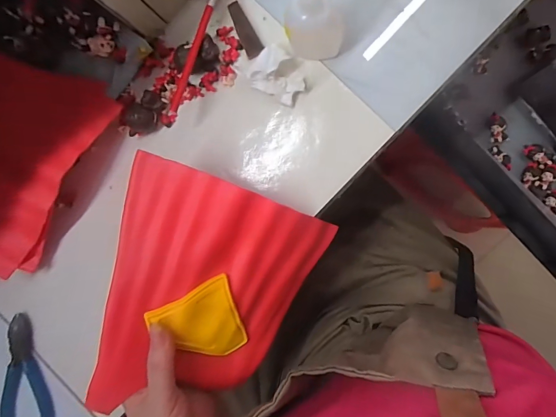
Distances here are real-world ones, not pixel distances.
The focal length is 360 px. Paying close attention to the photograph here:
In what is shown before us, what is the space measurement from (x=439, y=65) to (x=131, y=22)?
10.33 inches

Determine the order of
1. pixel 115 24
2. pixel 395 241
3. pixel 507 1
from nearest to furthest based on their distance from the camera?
pixel 507 1 → pixel 115 24 → pixel 395 241

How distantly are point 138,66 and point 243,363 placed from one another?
28.9 centimetres

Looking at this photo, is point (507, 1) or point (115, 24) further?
point (115, 24)

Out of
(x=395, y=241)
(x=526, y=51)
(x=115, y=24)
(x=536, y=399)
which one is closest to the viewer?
(x=536, y=399)

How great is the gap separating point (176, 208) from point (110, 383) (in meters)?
0.148

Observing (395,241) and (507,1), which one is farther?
(395,241)

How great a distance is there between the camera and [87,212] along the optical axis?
363mm

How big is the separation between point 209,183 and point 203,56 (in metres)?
0.115

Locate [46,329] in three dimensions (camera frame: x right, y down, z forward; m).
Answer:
(-0.228, 0.120, 0.377)

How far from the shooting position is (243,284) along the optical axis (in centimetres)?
31.1

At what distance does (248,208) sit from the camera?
29.1 centimetres

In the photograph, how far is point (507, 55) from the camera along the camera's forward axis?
0.535 meters

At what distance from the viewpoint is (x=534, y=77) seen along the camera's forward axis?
528 mm

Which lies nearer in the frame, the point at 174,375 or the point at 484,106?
the point at 174,375

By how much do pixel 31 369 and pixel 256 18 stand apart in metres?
0.407

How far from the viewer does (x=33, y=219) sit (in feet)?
1.087

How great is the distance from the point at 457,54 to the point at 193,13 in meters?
0.239

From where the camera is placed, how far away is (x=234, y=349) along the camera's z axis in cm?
32.5

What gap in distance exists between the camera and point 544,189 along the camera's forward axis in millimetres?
528

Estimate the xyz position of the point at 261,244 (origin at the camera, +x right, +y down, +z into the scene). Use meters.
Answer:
(-0.013, 0.031, 0.305)

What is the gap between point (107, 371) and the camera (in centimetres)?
29.2

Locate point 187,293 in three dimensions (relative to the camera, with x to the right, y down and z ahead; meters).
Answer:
(-0.072, 0.068, 0.298)
